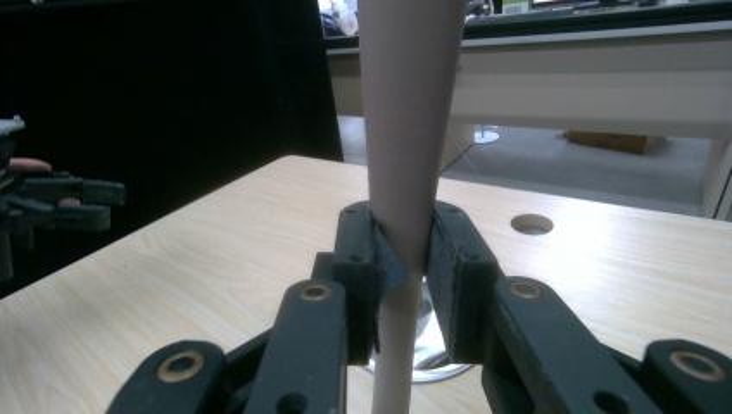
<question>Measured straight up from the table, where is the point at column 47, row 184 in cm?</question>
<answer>15.5</answer>
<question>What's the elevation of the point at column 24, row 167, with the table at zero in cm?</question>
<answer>16.9</answer>
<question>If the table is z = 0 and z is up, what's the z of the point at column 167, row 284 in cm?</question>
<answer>0.0</answer>
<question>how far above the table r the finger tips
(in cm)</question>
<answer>21.2</answer>
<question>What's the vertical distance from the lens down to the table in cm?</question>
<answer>27.4</answer>
